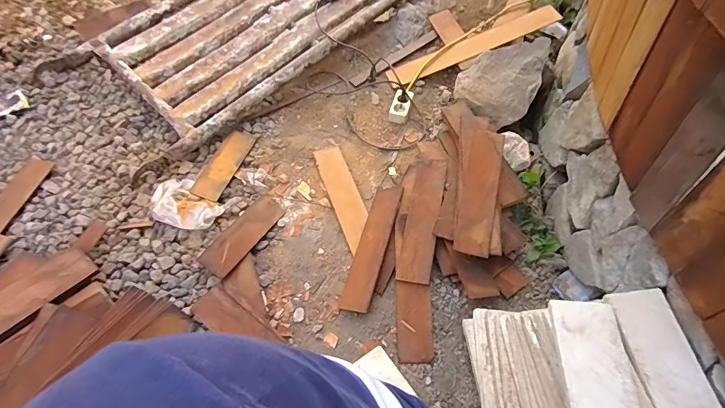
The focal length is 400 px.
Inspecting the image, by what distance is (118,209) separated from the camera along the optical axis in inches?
40.89

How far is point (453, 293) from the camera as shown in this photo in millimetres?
942

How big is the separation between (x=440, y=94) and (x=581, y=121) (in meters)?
0.470

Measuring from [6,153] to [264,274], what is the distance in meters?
0.845

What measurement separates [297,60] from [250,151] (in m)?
0.333

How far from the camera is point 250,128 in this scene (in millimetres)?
1208

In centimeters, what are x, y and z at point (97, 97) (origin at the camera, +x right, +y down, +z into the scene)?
(-81.2, -32.7, 123.2)

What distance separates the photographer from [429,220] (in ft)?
3.237

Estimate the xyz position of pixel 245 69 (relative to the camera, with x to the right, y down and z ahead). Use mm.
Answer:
(-358, -410, 1231)

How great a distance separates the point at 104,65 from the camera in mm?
1274

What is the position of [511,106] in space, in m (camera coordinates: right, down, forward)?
(0.437, -0.285, 1.179)

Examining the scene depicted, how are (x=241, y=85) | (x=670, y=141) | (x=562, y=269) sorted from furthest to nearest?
(x=241, y=85), (x=562, y=269), (x=670, y=141)

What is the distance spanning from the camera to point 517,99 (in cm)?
117.8

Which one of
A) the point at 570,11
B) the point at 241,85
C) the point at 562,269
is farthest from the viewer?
the point at 570,11

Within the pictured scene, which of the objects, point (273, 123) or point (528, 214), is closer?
point (528, 214)

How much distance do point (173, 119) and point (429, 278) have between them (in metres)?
0.833

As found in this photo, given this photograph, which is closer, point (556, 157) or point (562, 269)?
point (562, 269)

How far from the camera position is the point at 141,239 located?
3.284 ft

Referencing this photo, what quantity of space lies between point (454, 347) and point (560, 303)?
0.958ft

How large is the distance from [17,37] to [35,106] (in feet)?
0.985

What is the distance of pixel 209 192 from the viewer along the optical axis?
1066 mm

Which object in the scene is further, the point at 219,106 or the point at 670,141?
the point at 219,106

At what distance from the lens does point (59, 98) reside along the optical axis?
1.225m
